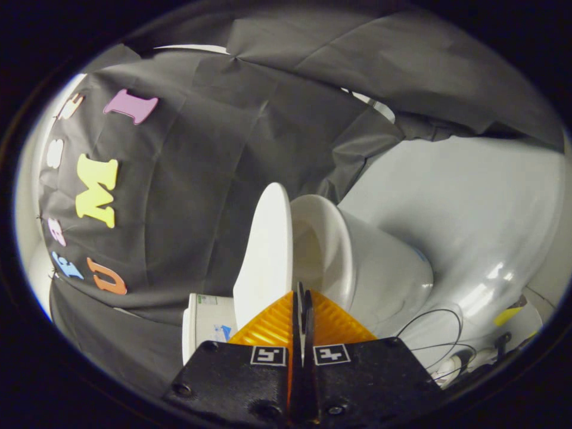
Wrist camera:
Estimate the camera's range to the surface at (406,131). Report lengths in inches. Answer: Roughly 26.9 inches from the viewpoint.
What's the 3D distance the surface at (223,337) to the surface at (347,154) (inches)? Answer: Around 42.1 inches.
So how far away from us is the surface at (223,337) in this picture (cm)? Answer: Looks like 42.6 centimetres.
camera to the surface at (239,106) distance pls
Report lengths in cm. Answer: Depth: 73.2 centimetres.
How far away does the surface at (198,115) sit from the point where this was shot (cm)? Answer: Maybe 70.8 centimetres.
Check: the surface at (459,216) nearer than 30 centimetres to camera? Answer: no
